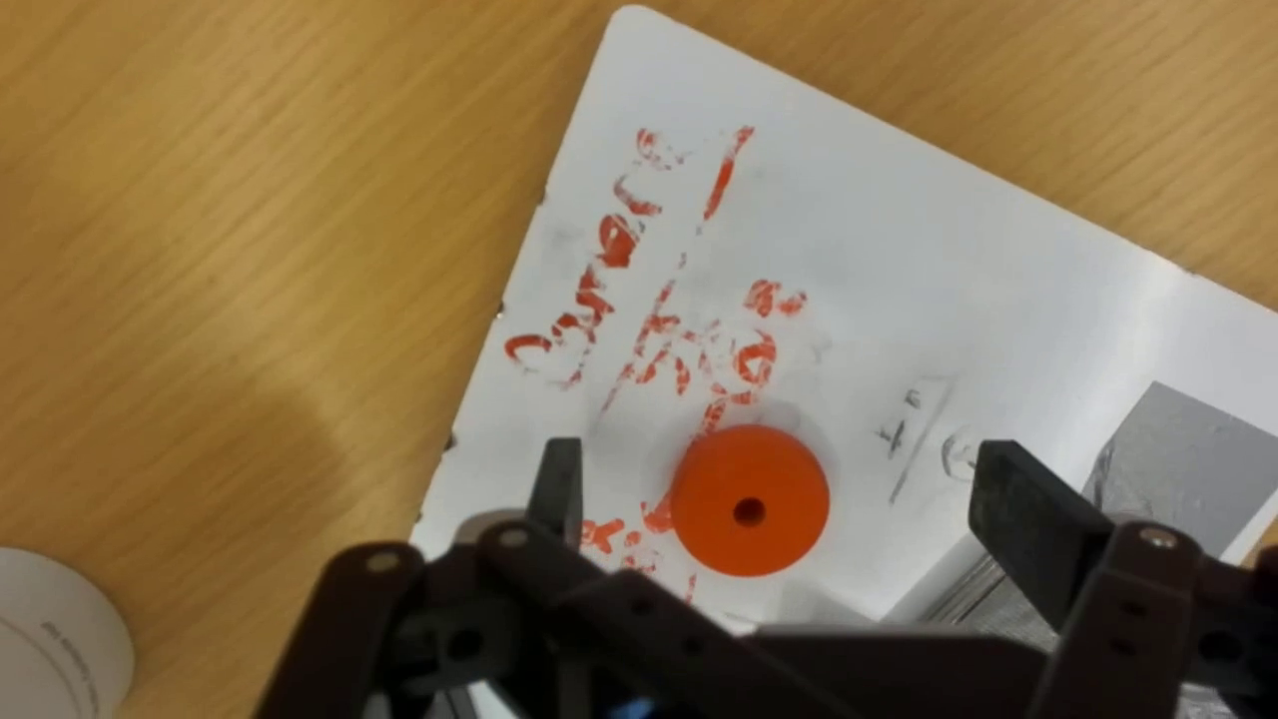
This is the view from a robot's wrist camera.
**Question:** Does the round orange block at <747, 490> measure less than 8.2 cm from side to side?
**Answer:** Yes

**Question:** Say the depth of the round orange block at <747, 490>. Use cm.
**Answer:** I'd say 17.0 cm.

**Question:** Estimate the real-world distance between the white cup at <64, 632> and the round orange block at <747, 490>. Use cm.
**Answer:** ~17.1 cm

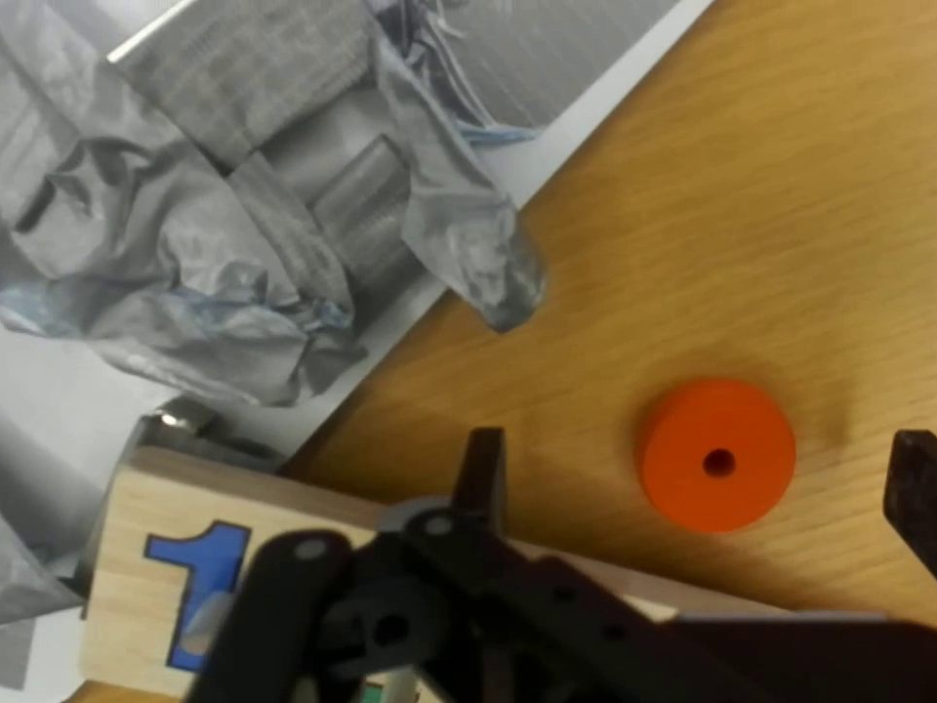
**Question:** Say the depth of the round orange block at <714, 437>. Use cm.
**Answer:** I'd say 16.2 cm.

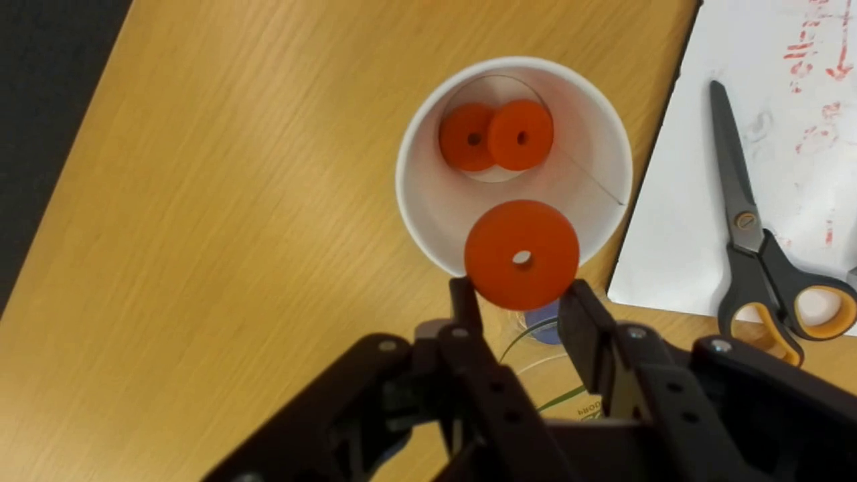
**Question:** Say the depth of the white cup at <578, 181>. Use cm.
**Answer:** I'd say 22.3 cm.

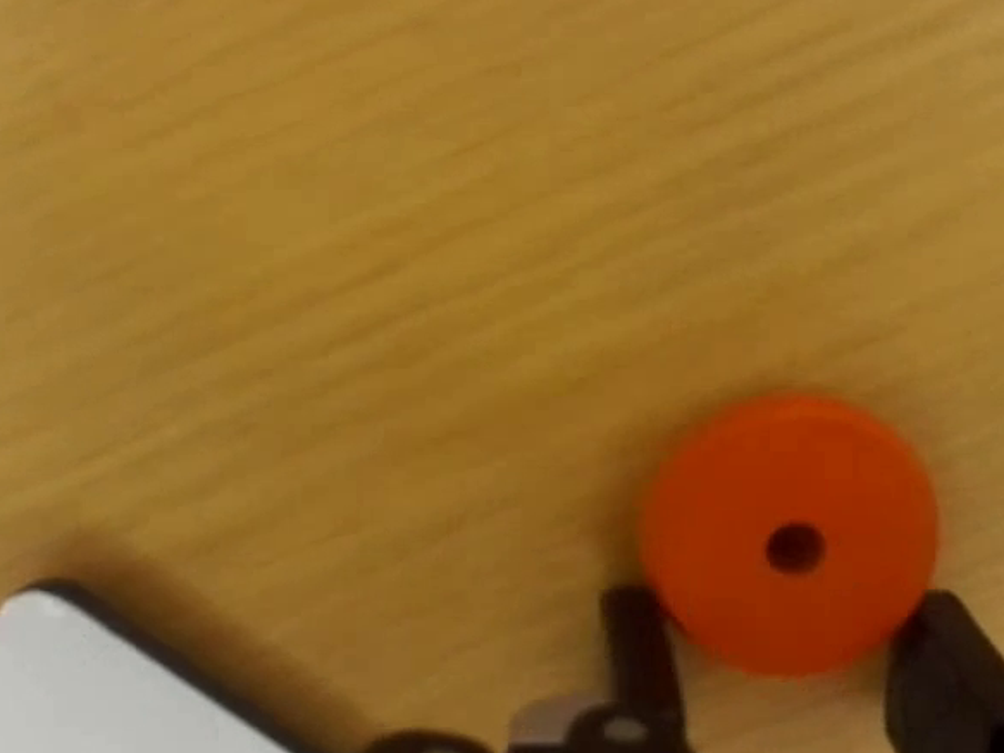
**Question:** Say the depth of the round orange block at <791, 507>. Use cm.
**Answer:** I'd say 15.8 cm.

